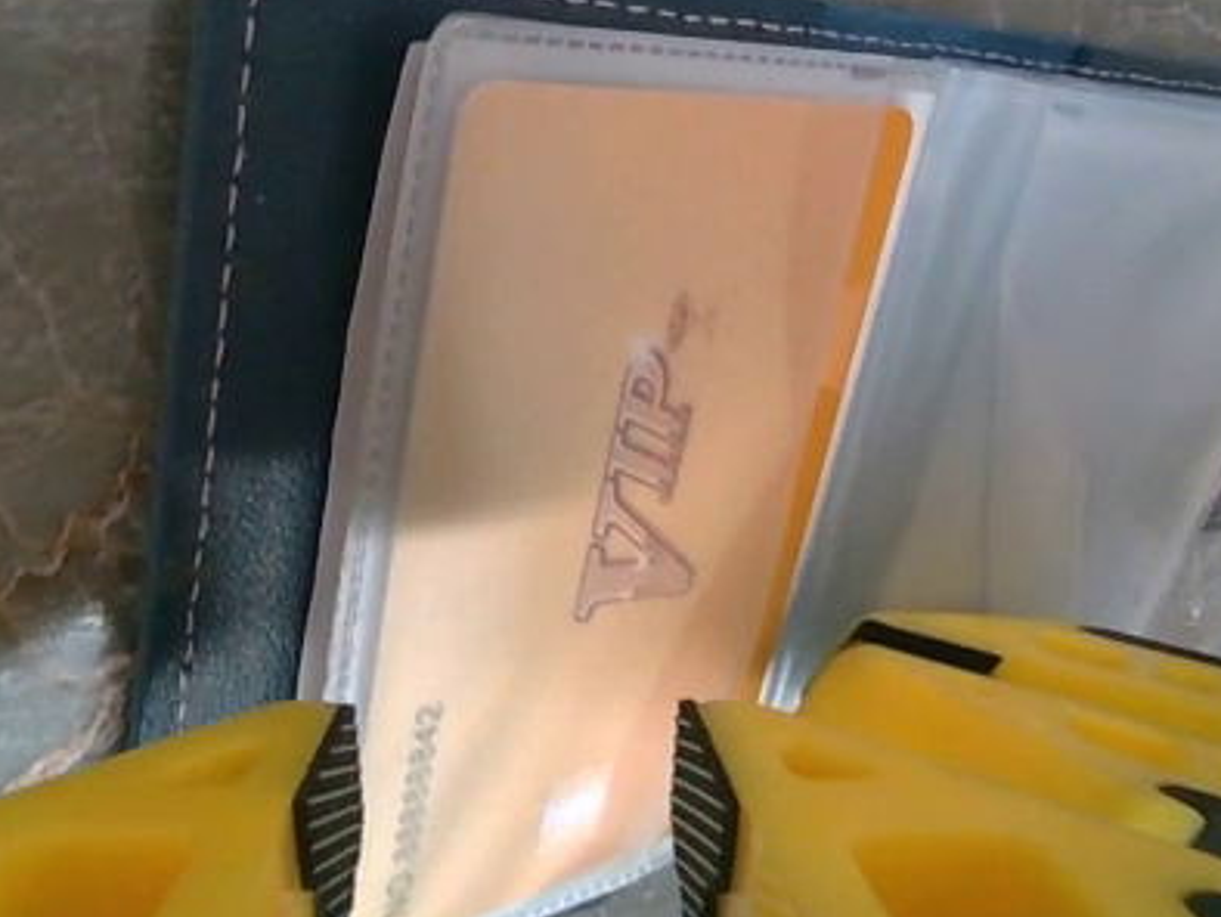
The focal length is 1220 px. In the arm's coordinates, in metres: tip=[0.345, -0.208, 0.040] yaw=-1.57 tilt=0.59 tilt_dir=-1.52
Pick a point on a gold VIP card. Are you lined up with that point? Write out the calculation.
Gold VIP card: pixel (655, 264)
Spot straight below the gripper: (414, 646)
Offset right in the image ≈ 0.025 m
Offset up in the image ≈ 0.030 m
Image right, in the arm's axes = (cos(yaw), sin(yaw)) = (cos(-1.57), sin(-1.57)) = (0.001, -1.000)
Image up, in the arm's axes = (-sin(yaw), cos(yaw)) = (1.000, 0.001)
Move = offset right * image right + offset up * image up = 0.025 * (0.001, -1.000) + 0.030 * (1.000, 0.001) = (0.030, -0.025) m
Target = tip + move = (0.345, -0.208) + (0.030, -0.025) = (0.375, -0.233) m
Distance to move = sqrt(0.030^2 + (-0.025)^2) = 0.039 m
Lined up (within 0.02 m)? 0.039 >= 0.02, so no
